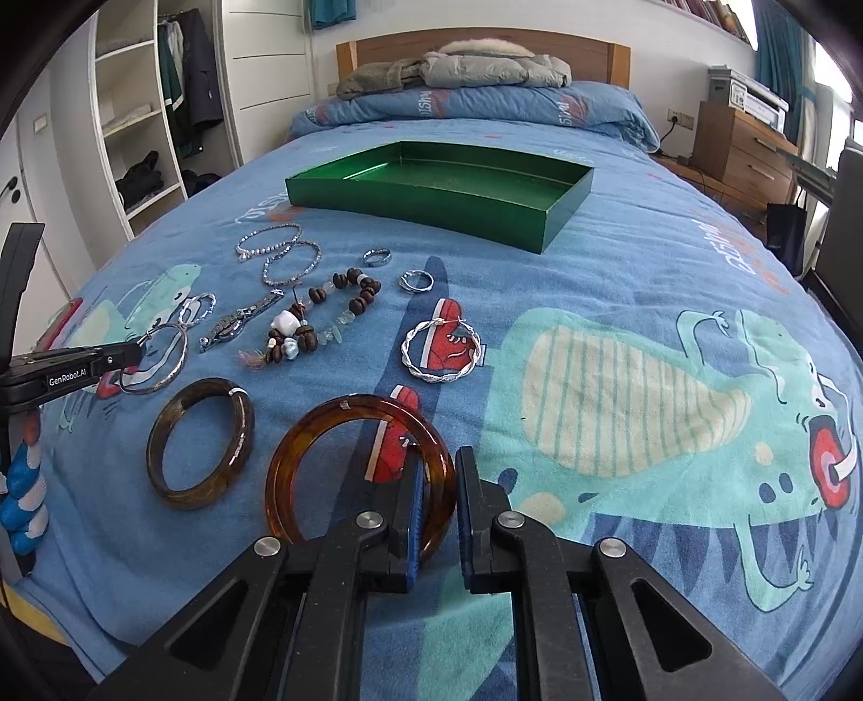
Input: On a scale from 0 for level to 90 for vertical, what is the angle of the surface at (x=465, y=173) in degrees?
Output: Approximately 1 deg.
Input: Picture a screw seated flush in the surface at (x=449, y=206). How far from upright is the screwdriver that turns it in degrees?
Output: Approximately 85 deg.
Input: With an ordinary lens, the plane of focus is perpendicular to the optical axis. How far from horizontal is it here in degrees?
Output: Approximately 43 deg.
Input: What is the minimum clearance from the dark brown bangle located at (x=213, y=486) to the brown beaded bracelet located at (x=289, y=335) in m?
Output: Approximately 0.017 metres.
